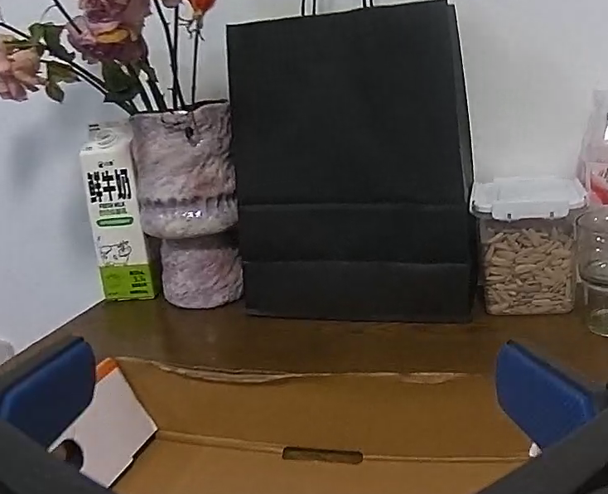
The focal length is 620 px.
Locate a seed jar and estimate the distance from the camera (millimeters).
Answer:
(527, 249), 605 millimeters

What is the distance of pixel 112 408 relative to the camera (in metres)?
0.447

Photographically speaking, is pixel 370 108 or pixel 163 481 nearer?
pixel 163 481

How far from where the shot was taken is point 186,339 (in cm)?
68.2

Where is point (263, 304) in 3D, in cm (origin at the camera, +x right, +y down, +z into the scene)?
(-4.7, 6.8, 72.0)

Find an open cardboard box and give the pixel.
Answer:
(322,415)

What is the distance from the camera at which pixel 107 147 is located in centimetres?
76.1

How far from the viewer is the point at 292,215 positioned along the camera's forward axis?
682 mm

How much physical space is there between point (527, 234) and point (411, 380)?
0.268 meters

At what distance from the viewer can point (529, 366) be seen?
0.384 ft

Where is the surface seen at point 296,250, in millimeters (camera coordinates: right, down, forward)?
(-8, 4, 689)

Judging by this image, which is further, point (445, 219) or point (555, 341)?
point (445, 219)

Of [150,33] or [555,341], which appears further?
[150,33]

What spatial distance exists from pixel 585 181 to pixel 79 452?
565 millimetres

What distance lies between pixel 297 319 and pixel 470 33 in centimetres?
38.4

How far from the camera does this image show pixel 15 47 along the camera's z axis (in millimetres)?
626

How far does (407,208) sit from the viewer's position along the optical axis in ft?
2.070

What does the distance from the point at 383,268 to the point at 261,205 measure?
0.509ft

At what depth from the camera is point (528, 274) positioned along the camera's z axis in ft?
2.013
